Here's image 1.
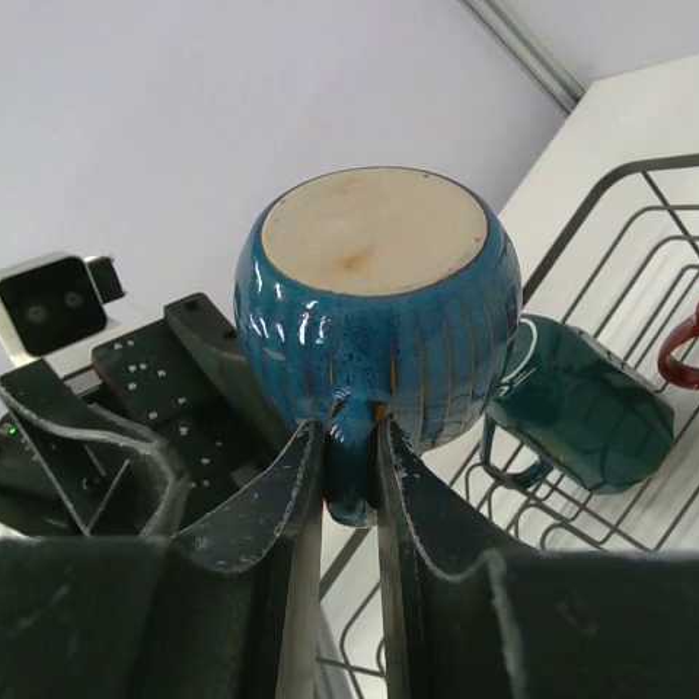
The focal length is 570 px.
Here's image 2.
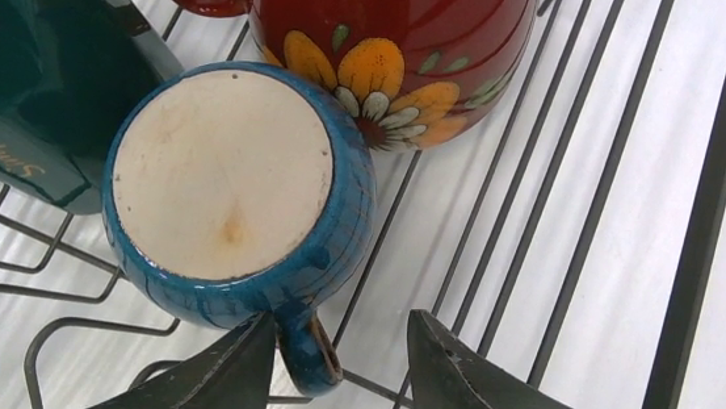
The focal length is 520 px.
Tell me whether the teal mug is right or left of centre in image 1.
right
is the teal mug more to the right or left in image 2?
left
